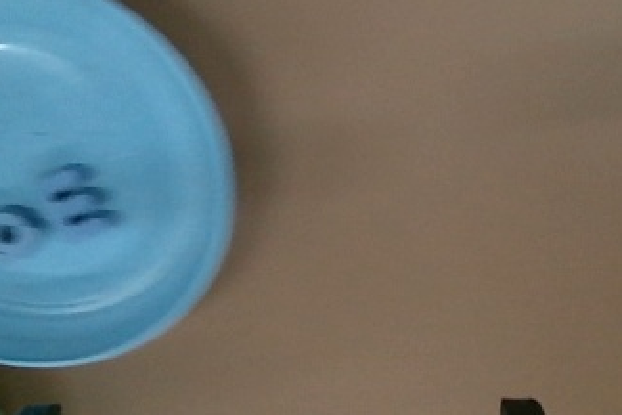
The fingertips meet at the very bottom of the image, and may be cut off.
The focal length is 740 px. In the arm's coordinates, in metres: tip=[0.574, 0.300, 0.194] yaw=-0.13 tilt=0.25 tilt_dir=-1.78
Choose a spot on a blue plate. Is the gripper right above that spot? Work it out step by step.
Blue plate: at (6, 155)
Going straight down, the gripper lands at: (311, 120)
Gap right in the image ~ -0.144 m
Gap up in the image ~ -0.014 m
Image right, in the arm's axes = (cos(yaw), sin(yaw)) = (cos(-0.13), sin(-0.13)) = (0.992, -0.130)
Image up, in the arm's axes = (-sin(yaw), cos(yaw)) = (0.130, 0.992)
Move = gap right * image right + gap up * image up = -0.144 * (0.992, -0.130) + (-0.014) * (0.130, 0.992) = (-0.145, 0.005) m
Target = tip + move = (0.574, 0.300) + (-0.145, 0.005) = (0.429, 0.305) m
Length of the move = sqrt((-0.145)**2 + 0.005**2) = 0.145 m
Lined up (within 0.02 m)? 0.145 >= 0.02, so no
